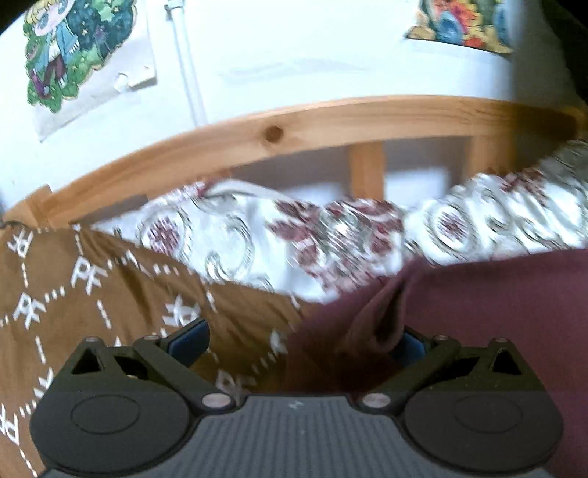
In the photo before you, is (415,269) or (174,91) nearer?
(415,269)

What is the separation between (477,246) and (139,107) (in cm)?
47.1

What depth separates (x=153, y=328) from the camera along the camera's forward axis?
0.672ft

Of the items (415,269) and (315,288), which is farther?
(315,288)

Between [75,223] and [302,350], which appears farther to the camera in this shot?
[75,223]

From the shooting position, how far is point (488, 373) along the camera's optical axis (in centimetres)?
6.1

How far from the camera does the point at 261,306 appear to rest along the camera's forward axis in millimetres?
207

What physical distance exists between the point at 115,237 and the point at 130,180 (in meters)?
0.12

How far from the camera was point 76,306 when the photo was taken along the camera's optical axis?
0.17 m

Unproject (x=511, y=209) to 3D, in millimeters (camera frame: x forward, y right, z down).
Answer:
(267, 275, -59)

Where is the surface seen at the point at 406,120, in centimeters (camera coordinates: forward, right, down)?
(28.2, 13.2, -16.3)

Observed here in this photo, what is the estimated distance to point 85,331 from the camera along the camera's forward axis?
17.0 centimetres

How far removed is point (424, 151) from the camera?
33.1 centimetres

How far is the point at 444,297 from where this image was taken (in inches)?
5.84

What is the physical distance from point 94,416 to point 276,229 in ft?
0.86

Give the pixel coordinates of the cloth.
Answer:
(386, 320)

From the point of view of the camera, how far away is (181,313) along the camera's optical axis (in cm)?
21.2

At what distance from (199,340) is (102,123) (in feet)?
1.25
